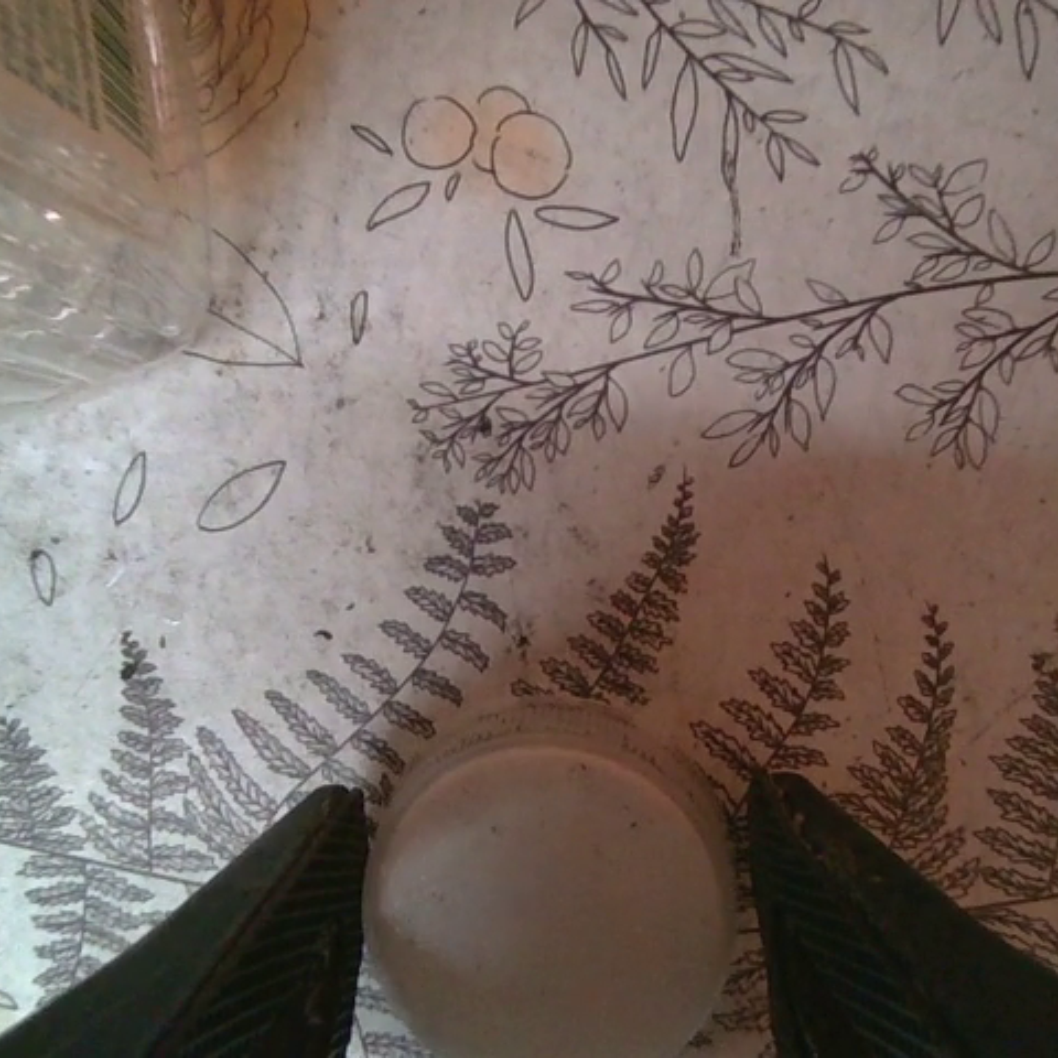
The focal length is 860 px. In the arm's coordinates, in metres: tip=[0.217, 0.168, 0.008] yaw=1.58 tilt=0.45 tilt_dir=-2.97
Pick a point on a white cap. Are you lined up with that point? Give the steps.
White cap: at (552, 929)
Where the gripper would land: (556, 824)
Gap right in the image ≈ 0.000 m
Gap up in the image ≈ -0.008 m
Image right, in the arm's axes = (cos(yaw), sin(yaw)) = (cos(1.58), sin(1.58)) = (-0.009, 1.000)
Image up, in the arm's axes = (-sin(yaw), cos(yaw)) = (-1.000, -0.009)
Move = gap right × image right + gap up × image up = 0.000 × (-0.009, 1.000) + (-0.008) × (-1.000, -0.009) = (0.008, 0.000) m
New position = tip + move = (0.217, 0.168) + (0.008, 0.000) = (0.225, 0.168) m
Distance to move = √(0.008² + 0.000²) = 0.008 m
Lined up (within 0.02 m)? 0.008 < 0.02, so yes
